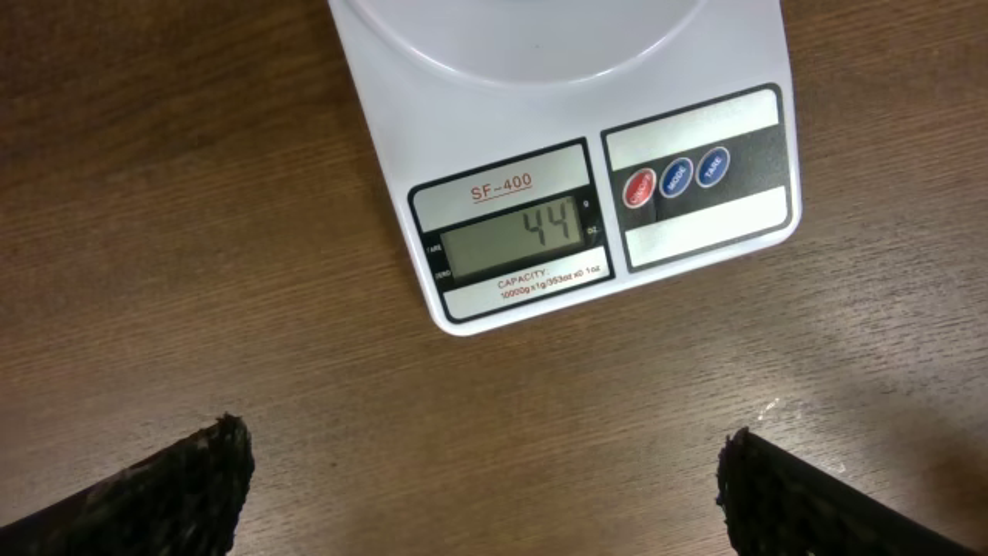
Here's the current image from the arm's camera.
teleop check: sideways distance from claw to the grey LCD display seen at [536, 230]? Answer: right: 16 millimetres
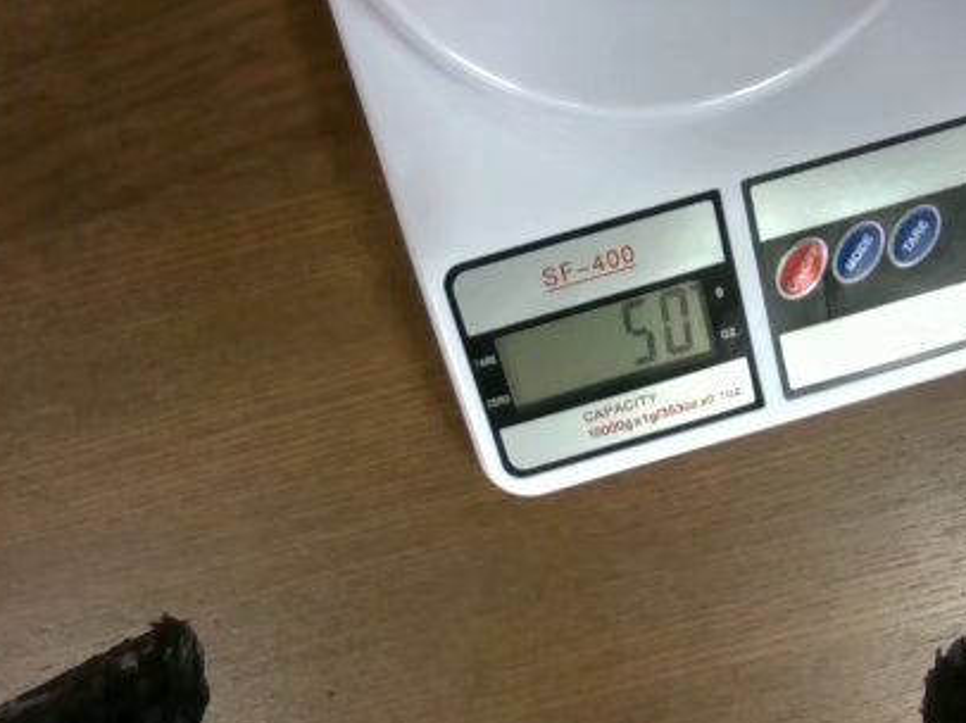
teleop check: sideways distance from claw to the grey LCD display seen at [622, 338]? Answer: right: 11 millimetres
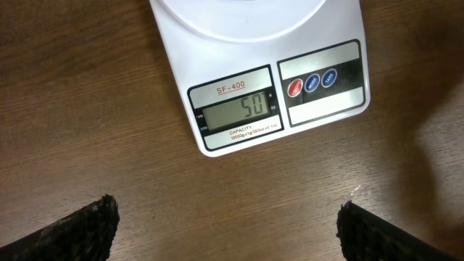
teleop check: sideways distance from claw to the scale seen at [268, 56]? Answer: right: 29 millimetres
